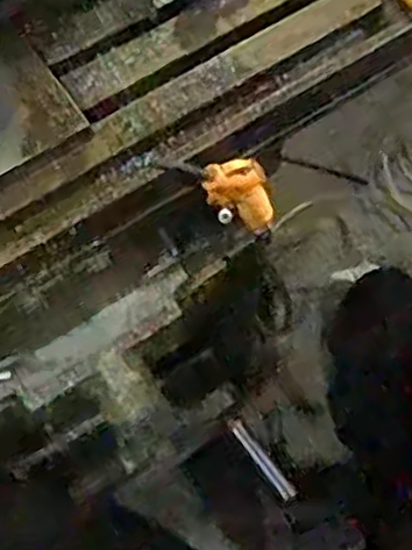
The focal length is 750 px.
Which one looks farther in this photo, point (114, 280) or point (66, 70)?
point (114, 280)

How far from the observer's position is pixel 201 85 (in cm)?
53.9

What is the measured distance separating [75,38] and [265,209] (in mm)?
207

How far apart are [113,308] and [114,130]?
0.190 meters

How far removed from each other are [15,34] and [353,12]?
0.258 m

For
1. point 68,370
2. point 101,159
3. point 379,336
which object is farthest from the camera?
point 379,336

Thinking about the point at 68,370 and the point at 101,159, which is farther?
the point at 68,370

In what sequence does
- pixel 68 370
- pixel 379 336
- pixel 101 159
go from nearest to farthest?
pixel 101 159 < pixel 68 370 < pixel 379 336

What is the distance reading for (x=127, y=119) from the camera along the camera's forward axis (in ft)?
1.704

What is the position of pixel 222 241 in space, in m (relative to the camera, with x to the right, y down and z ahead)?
(0.016, -0.035, 0.760)

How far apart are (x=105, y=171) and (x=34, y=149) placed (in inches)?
2.21

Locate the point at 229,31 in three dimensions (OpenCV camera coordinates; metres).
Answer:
(0.019, -0.188, 0.561)

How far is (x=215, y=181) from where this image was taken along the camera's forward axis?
0.521 meters

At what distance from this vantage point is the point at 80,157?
511 mm

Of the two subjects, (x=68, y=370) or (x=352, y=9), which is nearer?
(x=352, y=9)

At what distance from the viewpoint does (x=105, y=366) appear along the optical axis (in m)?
0.634

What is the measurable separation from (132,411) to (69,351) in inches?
2.84

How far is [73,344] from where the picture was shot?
64.6 cm

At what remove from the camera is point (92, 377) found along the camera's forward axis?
64.5cm

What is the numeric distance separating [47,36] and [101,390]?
0.295 metres

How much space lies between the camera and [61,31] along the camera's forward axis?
0.546m

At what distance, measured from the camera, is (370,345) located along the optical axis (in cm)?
73.5

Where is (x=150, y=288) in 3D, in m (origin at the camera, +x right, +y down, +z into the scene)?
(-0.049, 0.011, 0.662)
